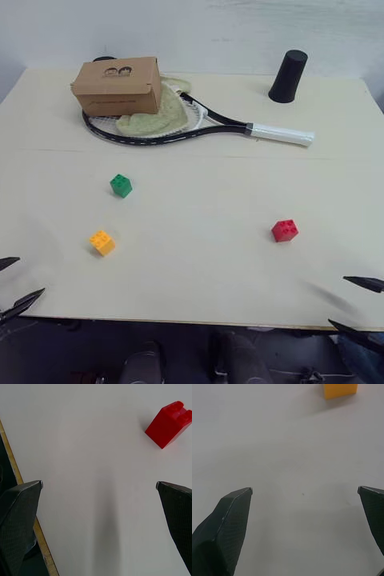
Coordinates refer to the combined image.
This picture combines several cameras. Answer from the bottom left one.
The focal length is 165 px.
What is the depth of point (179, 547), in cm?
7.7
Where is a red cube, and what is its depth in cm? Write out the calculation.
Position in the image: (170, 424)
Edges: (159, 412), (180, 433)
Size in pixels = sqrt((180 - 159)^2 + (433 - 412)^2) = 30 px
Real size: about 3.2 cm
Distance = focal length * real size / size in pixels = 165 * 3.2 / 30 = 17.6 cm
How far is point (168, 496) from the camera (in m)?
0.088
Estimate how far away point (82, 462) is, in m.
0.162
